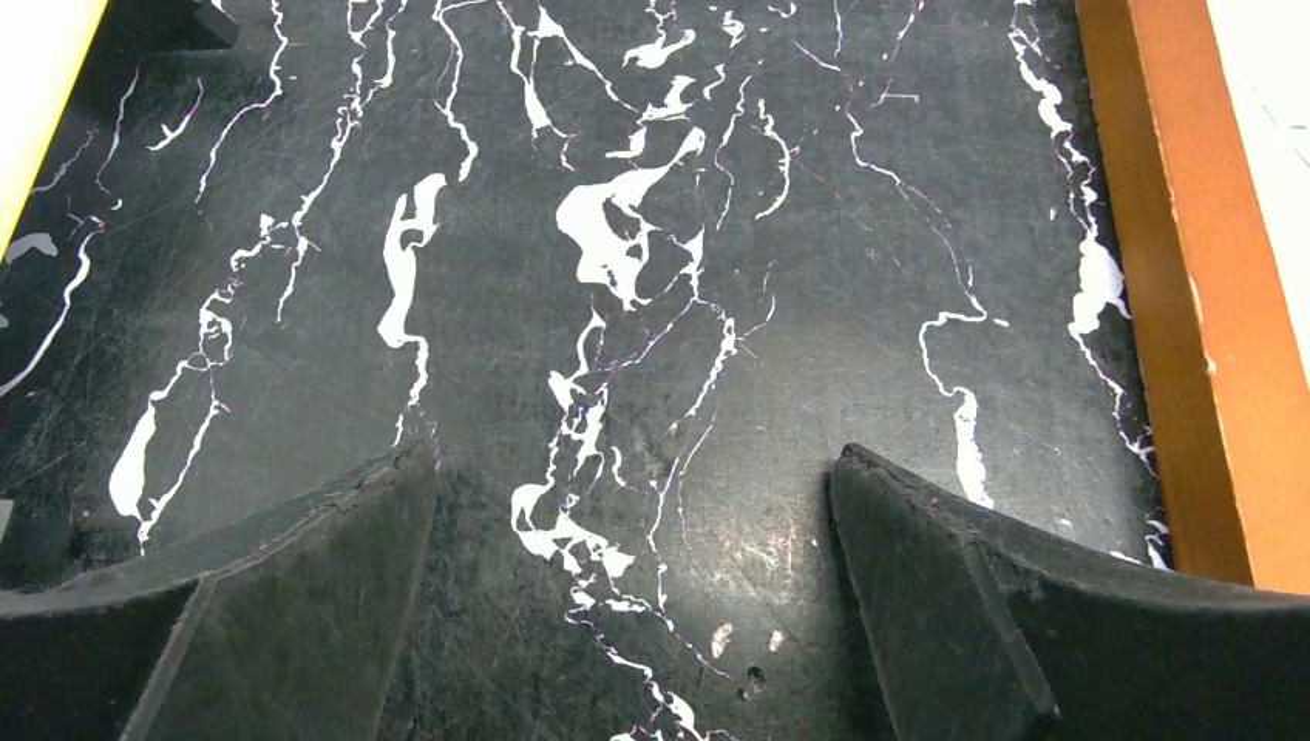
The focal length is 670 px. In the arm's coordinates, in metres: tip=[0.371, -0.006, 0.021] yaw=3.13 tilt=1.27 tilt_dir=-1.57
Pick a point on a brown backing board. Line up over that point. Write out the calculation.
Brown backing board: pixel (1211, 323)
Going straight down, the gripper lands at: (633, 463)
Gap right in the image ~ 0.126 m
Gap up in the image ~ 0.023 m
Image right, in the arm's axes = (cos(yaw), sin(yaw)) = (cos(3.13), sin(3.13)) = (-1.000, 0.012)
Image up, in the arm's axes = (-sin(yaw), cos(yaw)) = (-0.012, -1.000)
Move = gap right * image right + gap up * image up = 0.126 * (-1.000, 0.012) + 0.023 * (-0.012, -1.000) = (-0.126, -0.021) m
Goal = tip + move = (0.371, -0.006) + (-0.126, -0.021) = (0.245, -0.027) m
Distance to move = sqrt((-0.126)**2 + (-0.021)**2) = 0.128 m
Lined up before the move (within 0.02 m)? 0.128 >= 0.02, so no
